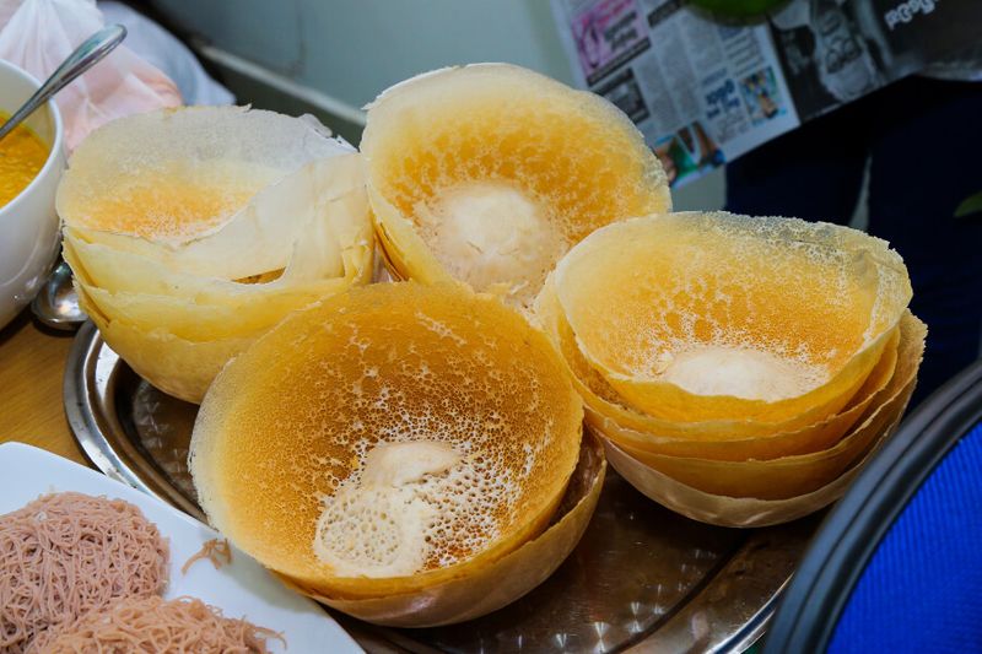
> narrower than 20 cm, the stack of hoppers at (400, 455)? True or false?
true
> What's the distance from my viewpoint to the stack of hoppers at (400, 455)?
The stack of hoppers at (400, 455) sits 56.7 cm from the camera.
